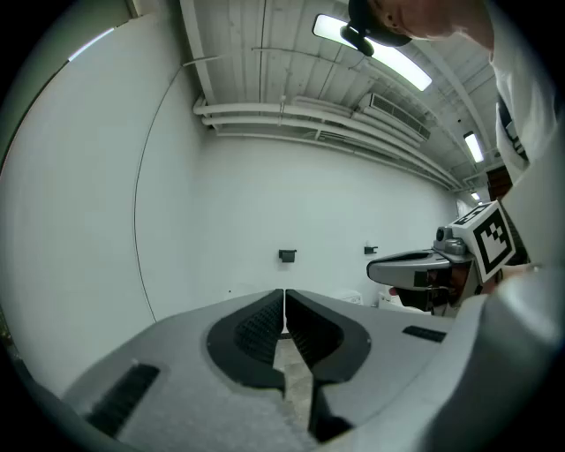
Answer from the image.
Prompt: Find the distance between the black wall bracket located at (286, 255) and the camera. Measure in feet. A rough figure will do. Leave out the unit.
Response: 4

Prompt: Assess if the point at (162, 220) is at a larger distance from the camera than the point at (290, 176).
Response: no

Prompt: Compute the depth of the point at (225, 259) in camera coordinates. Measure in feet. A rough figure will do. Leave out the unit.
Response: 4

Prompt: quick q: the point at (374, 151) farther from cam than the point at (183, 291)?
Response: yes

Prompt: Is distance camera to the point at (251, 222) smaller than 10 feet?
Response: yes

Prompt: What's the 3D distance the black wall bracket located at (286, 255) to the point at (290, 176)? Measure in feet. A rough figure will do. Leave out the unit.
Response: 3

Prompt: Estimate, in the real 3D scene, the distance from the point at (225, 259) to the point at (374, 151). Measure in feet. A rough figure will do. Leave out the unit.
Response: 9

